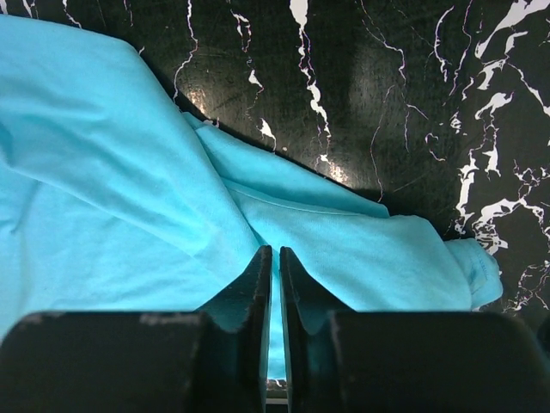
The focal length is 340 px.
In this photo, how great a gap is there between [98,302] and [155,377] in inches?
13.70

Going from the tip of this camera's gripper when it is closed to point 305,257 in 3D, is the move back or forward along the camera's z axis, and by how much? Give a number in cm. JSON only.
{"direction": "forward", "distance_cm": 8.4}

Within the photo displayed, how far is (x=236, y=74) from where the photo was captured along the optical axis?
0.721 ft

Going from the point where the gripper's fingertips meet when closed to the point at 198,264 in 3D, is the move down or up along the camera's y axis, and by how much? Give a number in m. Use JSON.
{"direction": "down", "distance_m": 0.028}

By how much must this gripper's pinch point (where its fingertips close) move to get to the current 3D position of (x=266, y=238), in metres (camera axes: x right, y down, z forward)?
(-0.006, 0.001, 0.090)

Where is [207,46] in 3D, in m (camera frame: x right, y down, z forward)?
(-0.045, -0.105, 0.214)

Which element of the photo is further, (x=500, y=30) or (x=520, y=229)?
(x=520, y=229)

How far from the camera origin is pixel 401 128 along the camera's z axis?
22.4 cm

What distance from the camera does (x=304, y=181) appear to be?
0.791 ft

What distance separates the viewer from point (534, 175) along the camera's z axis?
0.228 m

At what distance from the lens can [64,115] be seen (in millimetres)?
240

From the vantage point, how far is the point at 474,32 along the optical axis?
0.639 feet

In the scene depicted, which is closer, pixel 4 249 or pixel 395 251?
pixel 395 251

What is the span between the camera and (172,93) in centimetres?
23.0

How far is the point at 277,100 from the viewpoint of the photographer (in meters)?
0.225

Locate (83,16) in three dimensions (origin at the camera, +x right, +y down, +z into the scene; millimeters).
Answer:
(-125, -124, 213)

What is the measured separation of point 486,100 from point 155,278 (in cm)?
29.2

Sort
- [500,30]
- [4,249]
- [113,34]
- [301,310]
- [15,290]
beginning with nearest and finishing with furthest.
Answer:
[301,310] → [500,30] → [113,34] → [4,249] → [15,290]

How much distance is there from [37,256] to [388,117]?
32.8cm

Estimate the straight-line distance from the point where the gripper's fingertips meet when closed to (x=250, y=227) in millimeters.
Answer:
92

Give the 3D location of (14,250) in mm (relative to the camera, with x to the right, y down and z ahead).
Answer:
(-247, 38, 310)

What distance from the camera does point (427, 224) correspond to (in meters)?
0.241

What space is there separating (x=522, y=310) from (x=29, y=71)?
42.2cm

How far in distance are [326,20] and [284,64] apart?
36 millimetres

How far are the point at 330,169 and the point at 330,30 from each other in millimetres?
89

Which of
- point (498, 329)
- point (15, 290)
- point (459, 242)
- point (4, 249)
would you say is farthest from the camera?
point (15, 290)

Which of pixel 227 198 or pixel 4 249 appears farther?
pixel 4 249
